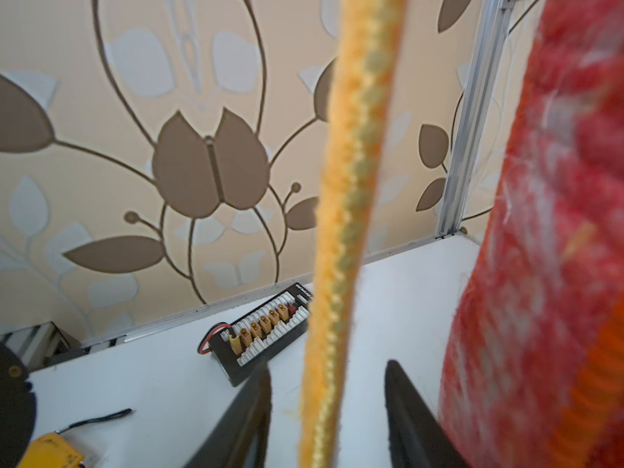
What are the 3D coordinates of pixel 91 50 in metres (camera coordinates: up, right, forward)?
(0.182, -0.234, 0.289)

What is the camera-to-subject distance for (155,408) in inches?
11.58

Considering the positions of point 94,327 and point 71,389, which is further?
point 94,327

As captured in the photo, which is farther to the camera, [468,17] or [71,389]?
[468,17]

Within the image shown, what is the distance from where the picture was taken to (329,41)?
361 millimetres

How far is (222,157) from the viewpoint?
379 millimetres

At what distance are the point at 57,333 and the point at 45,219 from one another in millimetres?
172

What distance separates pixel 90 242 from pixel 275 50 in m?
0.346

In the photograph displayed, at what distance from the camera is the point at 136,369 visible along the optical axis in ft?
1.095

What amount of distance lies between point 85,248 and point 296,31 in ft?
1.288

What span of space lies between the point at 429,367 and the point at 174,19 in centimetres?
47.4

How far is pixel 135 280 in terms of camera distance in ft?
1.364

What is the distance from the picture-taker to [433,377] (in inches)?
11.65

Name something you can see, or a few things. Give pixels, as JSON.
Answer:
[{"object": "hanging yellow insole", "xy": [345, 162]}]

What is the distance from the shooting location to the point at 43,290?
14.94 inches

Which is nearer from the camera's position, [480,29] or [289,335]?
[289,335]

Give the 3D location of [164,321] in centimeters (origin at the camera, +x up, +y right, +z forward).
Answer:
(-13.4, -24.1, 44.8)

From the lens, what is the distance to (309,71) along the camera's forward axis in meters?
0.368
